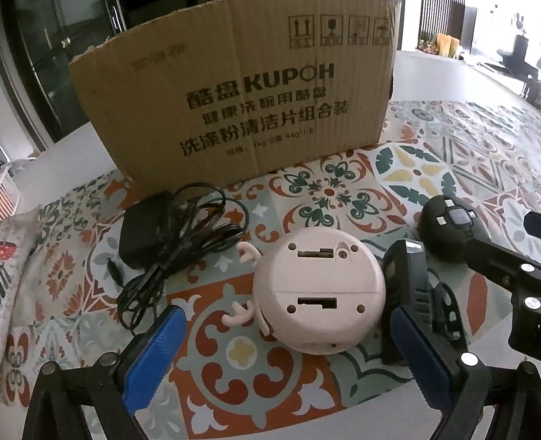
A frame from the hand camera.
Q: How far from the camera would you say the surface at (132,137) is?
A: 5.7 inches
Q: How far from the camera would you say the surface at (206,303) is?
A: 6.0 inches
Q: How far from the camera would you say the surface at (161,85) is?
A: 5.0 inches
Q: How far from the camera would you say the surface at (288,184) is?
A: 8.2 inches
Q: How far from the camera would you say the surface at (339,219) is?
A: 7.1 inches
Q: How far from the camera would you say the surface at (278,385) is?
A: 4.6 inches
